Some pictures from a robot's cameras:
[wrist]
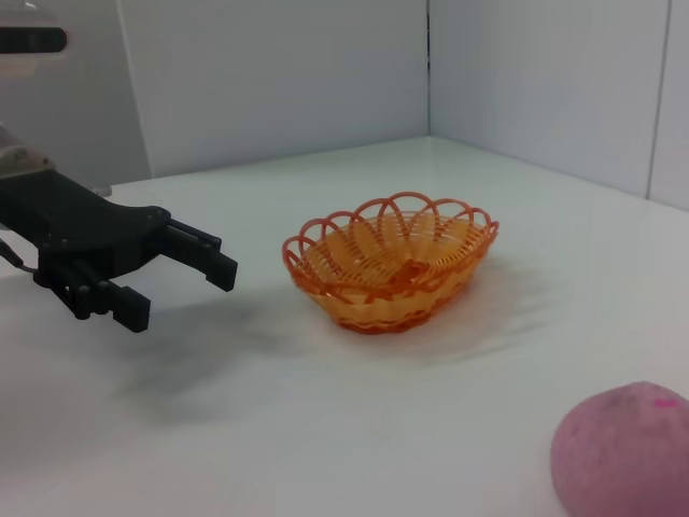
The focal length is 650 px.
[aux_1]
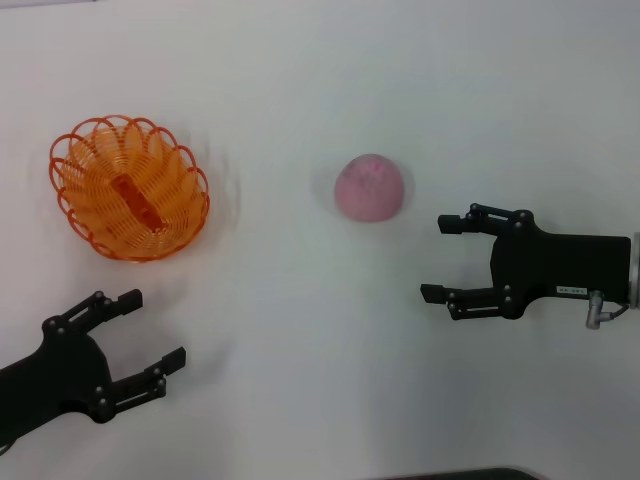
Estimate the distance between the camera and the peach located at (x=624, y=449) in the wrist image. 23.0 cm.
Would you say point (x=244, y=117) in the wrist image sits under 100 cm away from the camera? Yep.
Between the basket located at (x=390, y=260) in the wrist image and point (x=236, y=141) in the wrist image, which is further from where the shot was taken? Point (x=236, y=141) in the wrist image.
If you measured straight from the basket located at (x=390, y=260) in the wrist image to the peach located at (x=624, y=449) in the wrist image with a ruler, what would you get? 25.2 cm.
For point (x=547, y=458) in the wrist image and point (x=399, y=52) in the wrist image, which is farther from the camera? Point (x=399, y=52) in the wrist image.
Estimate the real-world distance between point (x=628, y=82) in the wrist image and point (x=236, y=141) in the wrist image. 46.3 cm.
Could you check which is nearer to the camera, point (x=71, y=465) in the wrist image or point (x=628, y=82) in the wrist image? Point (x=71, y=465) in the wrist image.
